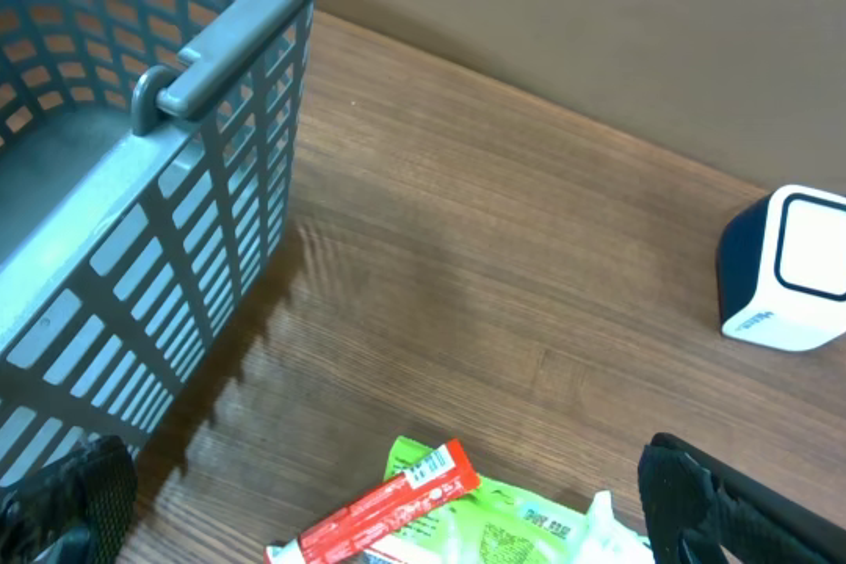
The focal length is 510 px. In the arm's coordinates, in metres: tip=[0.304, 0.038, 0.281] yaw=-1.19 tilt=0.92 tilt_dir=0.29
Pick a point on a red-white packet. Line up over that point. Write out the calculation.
Red-white packet: pixel (439, 480)
Going straight down, the gripper lands at: (334, 514)
Offset right in the picture ~ 0.067 m
Offset up in the picture ~ 0.022 m
Picture right, in the arm's axes = (cos(yaw), sin(yaw)) = (cos(-1.19), sin(-1.19)) = (0.372, -0.928)
Picture up, in the arm's axes = (-sin(yaw), cos(yaw)) = (0.928, 0.372)
Move = offset right * picture right + offset up * picture up = 0.067 * (0.372, -0.928) + 0.022 * (0.928, 0.372) = (0.045, -0.054) m
Goal = tip + move = (0.304, 0.038) + (0.045, -0.054) = (0.349, -0.016) m
Length of the move = sqrt(0.045**2 + (-0.054)**2) = 0.070 m
Lined up before moving (within 0.02 m)? 0.070 >= 0.02, so no
